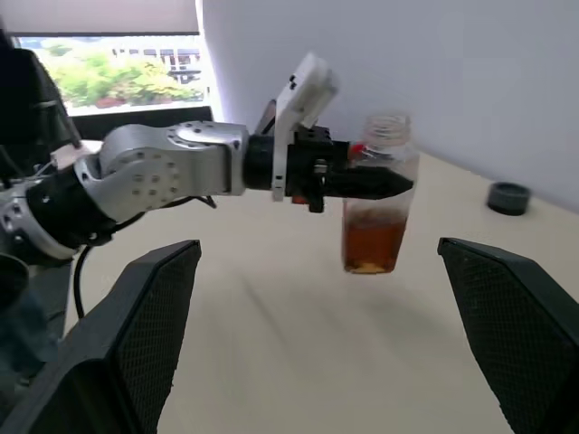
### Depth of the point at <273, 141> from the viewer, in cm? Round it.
30 cm

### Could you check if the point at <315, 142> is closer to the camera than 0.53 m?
Yes

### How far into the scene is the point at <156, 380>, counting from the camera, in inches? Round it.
3 in

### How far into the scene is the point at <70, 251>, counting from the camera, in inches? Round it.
11 in

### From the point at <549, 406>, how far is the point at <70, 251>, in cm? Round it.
32 cm

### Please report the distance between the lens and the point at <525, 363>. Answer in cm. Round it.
7 cm

